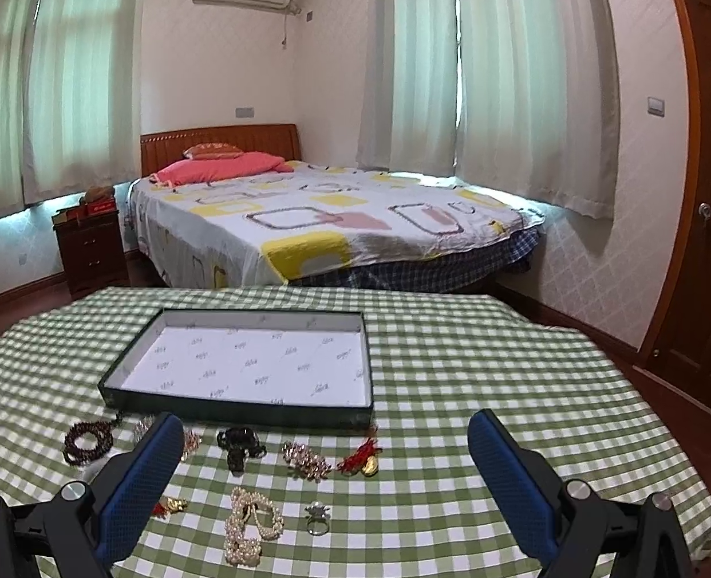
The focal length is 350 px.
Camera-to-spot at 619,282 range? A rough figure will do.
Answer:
about 132 cm
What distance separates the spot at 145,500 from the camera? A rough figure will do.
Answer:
about 7 cm
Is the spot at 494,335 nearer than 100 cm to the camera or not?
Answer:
yes
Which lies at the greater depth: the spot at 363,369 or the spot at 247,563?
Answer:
the spot at 363,369
